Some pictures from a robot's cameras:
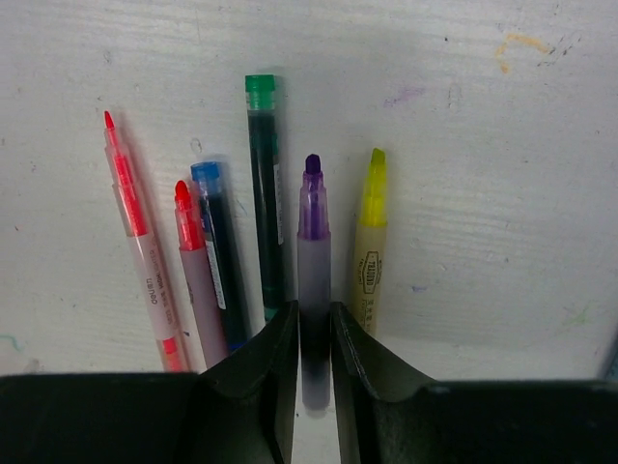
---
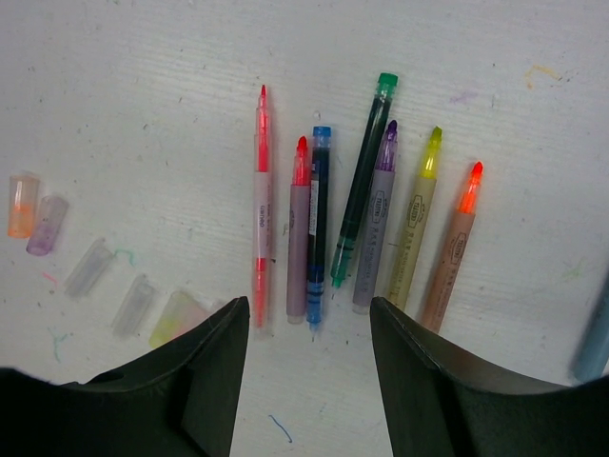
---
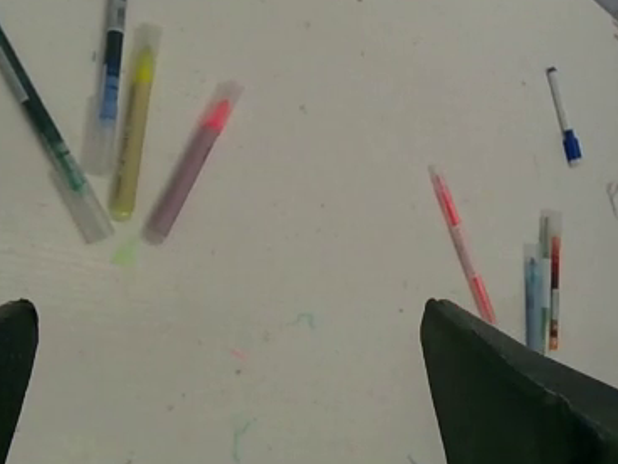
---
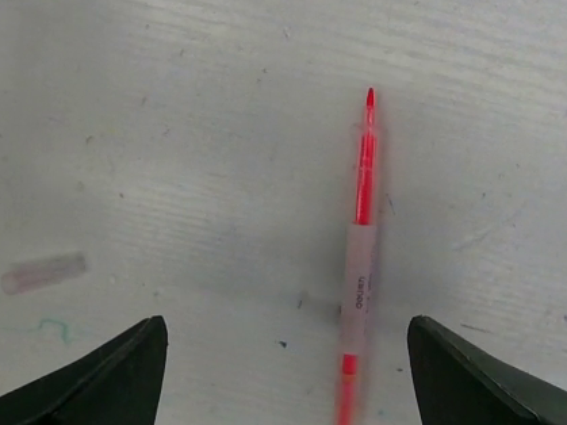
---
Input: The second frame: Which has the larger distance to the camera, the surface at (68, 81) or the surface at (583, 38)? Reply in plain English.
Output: Given the surface at (68, 81) and the surface at (583, 38), the farther one from the lens is the surface at (68, 81).
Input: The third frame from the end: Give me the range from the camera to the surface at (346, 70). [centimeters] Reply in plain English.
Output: Measured from the camera, the surface at (346, 70) is 19 centimeters away.
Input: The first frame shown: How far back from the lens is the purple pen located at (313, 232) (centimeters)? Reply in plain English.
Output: The photo places the purple pen located at (313, 232) at a depth of 12 centimeters.
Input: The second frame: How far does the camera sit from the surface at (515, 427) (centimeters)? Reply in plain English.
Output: The distance between the lens and the surface at (515, 427) is 5 centimeters.
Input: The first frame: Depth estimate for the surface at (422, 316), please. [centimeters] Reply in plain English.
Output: The surface at (422, 316) has a depth from the camera of 15 centimeters.
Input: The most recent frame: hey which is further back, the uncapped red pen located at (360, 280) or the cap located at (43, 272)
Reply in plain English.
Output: Between the uncapped red pen located at (360, 280) and the cap located at (43, 272), the one lying at greater depth is the cap.
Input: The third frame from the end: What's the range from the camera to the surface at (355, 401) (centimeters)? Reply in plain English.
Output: The surface at (355, 401) appears at a camera distance of 23 centimeters.
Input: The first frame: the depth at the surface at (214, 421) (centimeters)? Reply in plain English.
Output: Looking through the camera, the surface at (214, 421) is about 4 centimeters away.
